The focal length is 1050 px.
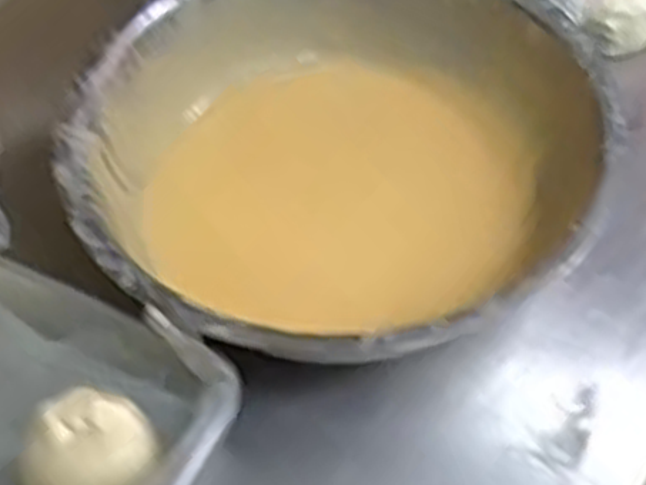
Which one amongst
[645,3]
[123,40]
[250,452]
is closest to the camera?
[250,452]

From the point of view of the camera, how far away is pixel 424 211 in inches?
27.60

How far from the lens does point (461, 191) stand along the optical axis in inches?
27.07

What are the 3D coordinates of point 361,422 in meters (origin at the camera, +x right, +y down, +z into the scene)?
(0.023, 0.105, 0.613)

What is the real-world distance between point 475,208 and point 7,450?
31.8 cm

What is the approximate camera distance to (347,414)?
0.62 m

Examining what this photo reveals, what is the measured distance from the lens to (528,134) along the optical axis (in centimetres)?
70.0

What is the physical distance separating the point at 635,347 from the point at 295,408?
0.21 metres

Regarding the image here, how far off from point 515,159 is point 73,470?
0.34 m

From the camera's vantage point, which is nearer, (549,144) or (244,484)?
(244,484)

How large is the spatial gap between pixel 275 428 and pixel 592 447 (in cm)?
18.0

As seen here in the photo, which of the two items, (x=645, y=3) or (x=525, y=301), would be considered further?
(x=645, y=3)

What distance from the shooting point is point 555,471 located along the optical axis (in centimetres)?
58.4

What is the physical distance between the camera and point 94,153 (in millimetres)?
636

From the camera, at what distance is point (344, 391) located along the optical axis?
0.63 metres

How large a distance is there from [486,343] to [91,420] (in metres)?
0.23

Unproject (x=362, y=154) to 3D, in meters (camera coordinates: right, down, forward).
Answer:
(0.027, -0.059, 0.698)

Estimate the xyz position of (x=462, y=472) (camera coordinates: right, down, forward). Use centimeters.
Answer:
(7.9, 13.1, 59.2)

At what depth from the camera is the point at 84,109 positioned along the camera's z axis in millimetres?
636

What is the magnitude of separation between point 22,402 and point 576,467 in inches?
12.24

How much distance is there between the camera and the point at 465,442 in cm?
60.2

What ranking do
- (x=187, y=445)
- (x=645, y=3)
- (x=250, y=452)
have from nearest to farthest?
(x=187, y=445) < (x=250, y=452) < (x=645, y=3)
